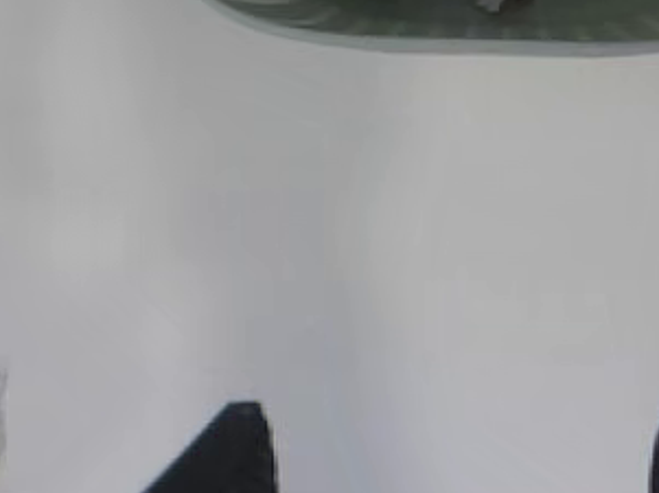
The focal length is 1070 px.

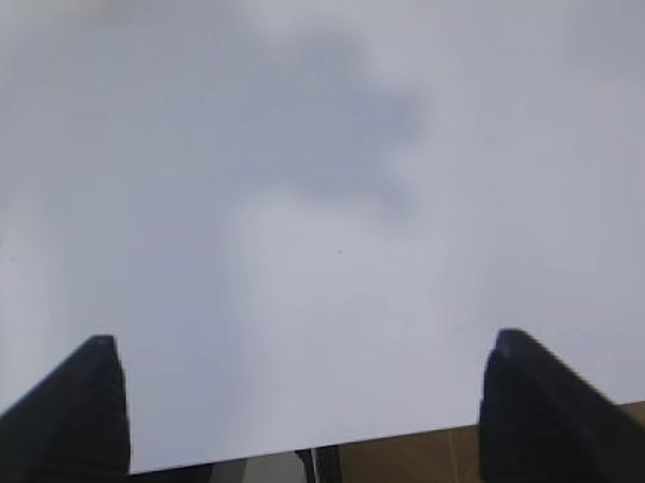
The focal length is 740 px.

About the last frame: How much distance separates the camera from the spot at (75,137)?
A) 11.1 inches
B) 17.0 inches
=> A) 11.1 inches
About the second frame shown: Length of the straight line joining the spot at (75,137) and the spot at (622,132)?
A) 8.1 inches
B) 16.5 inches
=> A) 8.1 inches
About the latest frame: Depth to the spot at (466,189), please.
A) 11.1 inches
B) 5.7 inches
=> A) 11.1 inches
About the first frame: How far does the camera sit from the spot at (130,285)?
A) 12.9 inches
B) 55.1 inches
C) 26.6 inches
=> A) 12.9 inches
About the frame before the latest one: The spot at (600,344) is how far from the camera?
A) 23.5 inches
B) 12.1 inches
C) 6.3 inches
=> B) 12.1 inches
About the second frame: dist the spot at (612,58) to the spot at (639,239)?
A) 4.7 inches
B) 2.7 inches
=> B) 2.7 inches
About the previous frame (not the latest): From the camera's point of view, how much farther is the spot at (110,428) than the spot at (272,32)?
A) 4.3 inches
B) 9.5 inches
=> A) 4.3 inches
